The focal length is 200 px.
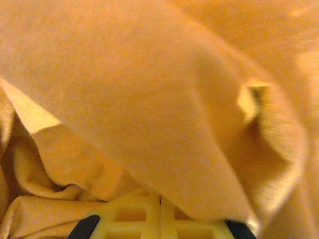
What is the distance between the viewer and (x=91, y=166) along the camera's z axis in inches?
4.13

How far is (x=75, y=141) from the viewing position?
0.340ft

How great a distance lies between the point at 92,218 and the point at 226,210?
0.045m

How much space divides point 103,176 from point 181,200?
0.168 feet

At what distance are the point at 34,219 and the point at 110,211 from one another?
0.210ft

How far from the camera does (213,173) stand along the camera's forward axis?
70mm

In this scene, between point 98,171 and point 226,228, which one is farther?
point 98,171

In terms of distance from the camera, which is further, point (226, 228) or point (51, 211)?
point (51, 211)

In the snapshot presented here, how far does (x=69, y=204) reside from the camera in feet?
0.346

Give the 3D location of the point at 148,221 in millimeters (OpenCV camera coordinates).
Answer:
(-3, 33, 64)

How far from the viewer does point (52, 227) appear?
0.104m

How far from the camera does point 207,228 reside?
0.203ft

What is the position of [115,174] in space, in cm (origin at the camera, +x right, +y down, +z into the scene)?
(-2.2, 2.9, 10.4)

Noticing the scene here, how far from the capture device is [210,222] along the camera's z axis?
0.214ft

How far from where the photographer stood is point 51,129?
0.101 m
